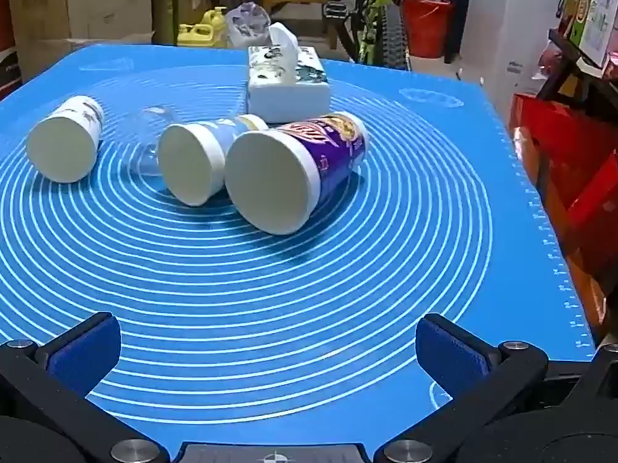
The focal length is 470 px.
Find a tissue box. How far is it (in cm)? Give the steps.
Location: (281, 101)
Edge pixels: (248, 85), (329, 85)
Apparent size = 329 - 248 = 81 px
Actual size ≈ 8.8 cm
Depth = focal length * actual size / apparent size = 470 * 8.8 / 81 = 51.1 cm
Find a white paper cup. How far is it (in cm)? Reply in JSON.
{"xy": [61, 146], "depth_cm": 39.0}
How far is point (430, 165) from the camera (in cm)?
45.9
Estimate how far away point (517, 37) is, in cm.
131.7
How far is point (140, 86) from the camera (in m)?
0.598
